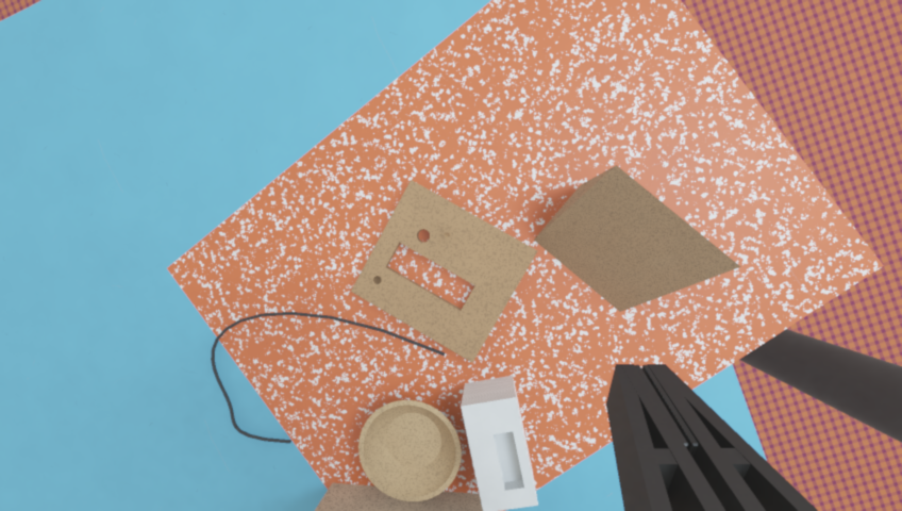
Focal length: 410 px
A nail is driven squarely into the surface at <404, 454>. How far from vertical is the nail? about 0°
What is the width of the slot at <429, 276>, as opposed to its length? about 3 cm
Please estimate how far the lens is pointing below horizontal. about 83°
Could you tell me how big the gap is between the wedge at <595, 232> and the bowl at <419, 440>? about 18 cm
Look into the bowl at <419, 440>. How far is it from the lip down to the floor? about 2 cm
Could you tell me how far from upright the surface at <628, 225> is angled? about 32°
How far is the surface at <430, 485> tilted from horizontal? about 56°
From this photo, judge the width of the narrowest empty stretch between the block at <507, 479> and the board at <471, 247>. about 2 cm
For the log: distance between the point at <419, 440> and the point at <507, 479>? about 9 cm
